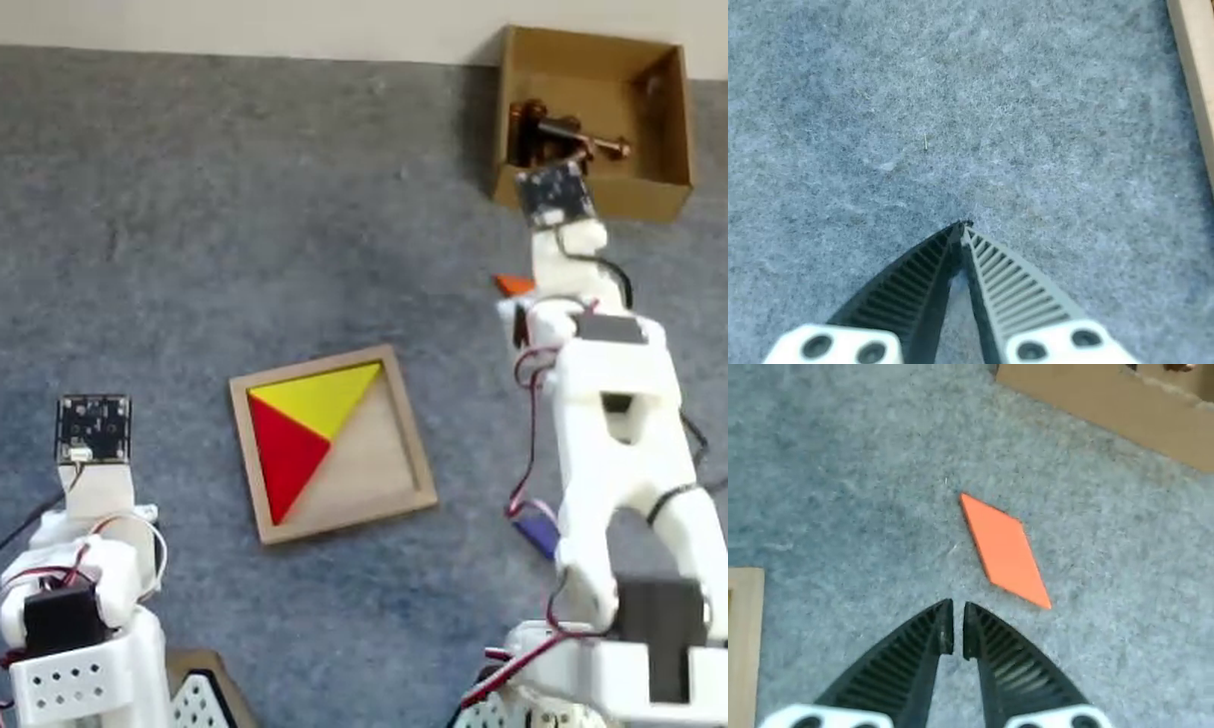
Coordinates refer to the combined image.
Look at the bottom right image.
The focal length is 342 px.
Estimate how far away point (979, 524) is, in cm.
17.9
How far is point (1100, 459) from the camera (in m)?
0.20
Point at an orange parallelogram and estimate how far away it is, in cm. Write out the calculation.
Pixel: (1005, 550)
Edge pixels: (981, 560), (1028, 542)
Span in the image = √((1028 − 981)² + (560 − 542)²) = 50 px
Actual span ≈ 2.7 cm
Depth = focal length × actual span / span in the image = 342 × 2.7 / 50 = 18.5 cm
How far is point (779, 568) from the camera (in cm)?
16.6
